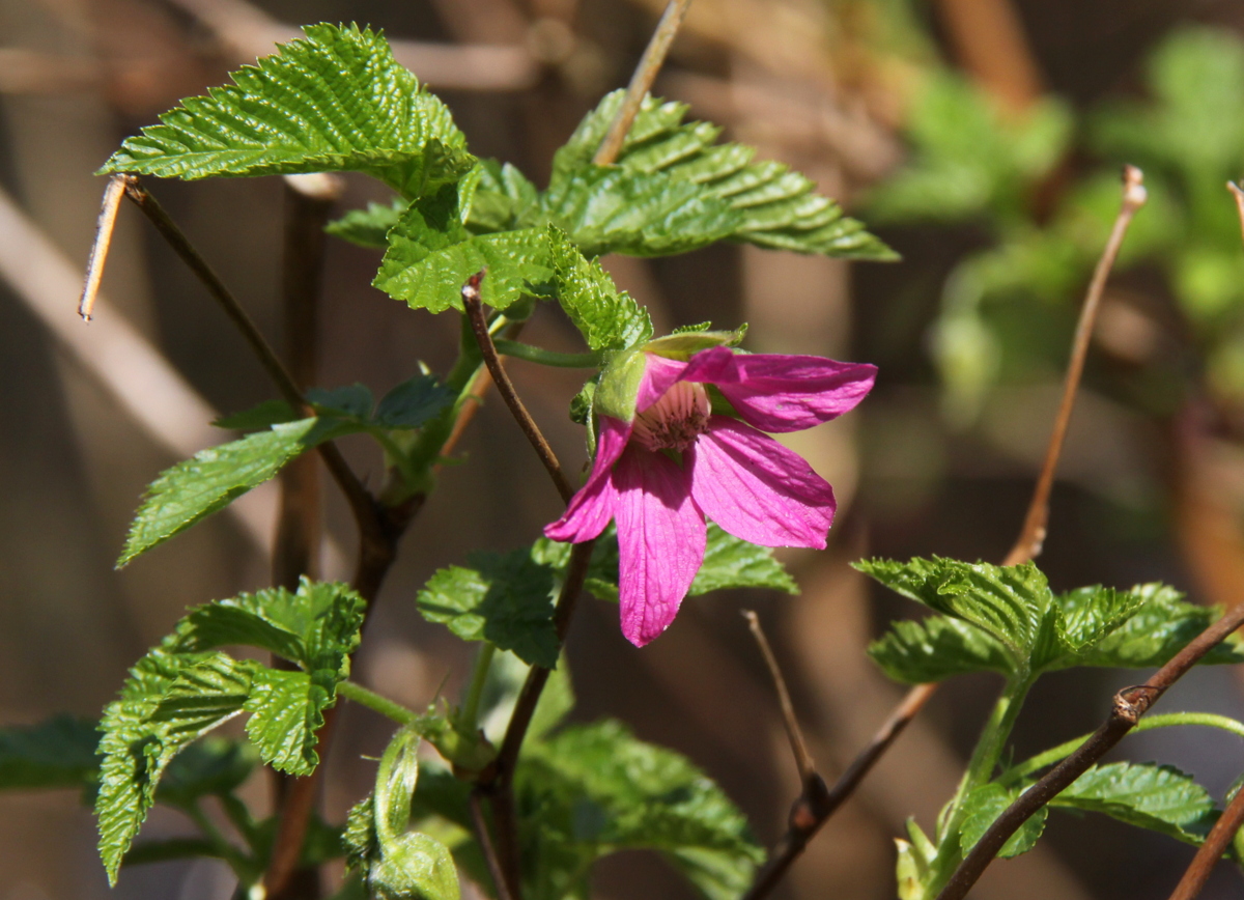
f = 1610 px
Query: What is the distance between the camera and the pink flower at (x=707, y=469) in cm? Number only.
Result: 21.6
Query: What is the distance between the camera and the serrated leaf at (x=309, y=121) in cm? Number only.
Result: 21.0
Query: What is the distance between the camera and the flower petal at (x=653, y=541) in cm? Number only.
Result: 20.5
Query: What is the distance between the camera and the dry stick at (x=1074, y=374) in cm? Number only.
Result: 25.4
